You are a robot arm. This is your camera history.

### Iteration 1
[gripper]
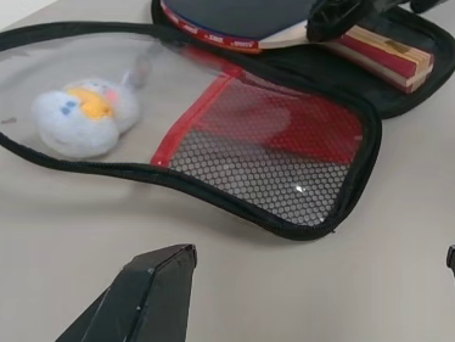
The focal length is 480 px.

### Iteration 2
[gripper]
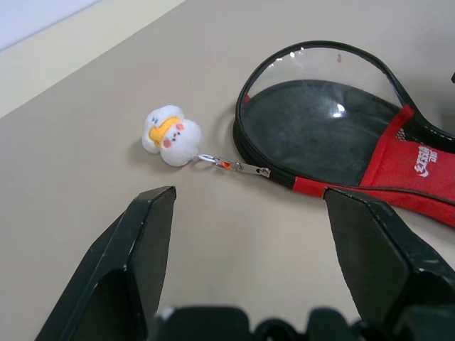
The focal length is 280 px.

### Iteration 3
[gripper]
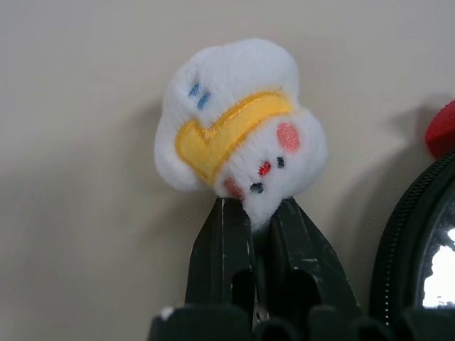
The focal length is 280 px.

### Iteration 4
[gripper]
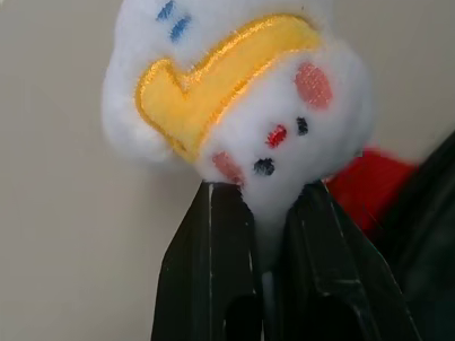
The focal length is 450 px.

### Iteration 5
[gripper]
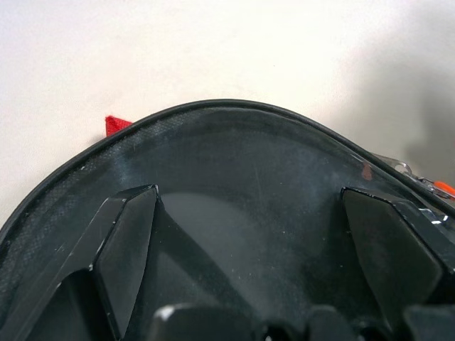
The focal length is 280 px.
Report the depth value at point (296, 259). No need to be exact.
around 9 centimetres

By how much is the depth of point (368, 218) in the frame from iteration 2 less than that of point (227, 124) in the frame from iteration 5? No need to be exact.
4 centimetres

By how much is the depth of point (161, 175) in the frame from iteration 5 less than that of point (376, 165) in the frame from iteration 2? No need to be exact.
13 centimetres

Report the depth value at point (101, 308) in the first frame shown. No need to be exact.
around 7 centimetres

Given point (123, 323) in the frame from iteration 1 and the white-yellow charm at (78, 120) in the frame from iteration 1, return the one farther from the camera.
the white-yellow charm at (78, 120) in the frame from iteration 1

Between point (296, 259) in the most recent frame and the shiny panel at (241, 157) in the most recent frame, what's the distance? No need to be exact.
around 4 centimetres

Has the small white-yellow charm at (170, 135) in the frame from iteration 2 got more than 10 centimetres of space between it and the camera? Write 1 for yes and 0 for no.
1

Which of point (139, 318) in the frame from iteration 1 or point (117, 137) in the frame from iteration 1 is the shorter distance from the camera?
point (139, 318) in the frame from iteration 1

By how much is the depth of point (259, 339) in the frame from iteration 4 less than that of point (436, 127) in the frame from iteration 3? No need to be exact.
4 centimetres

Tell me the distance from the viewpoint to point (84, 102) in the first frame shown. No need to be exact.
around 28 centimetres

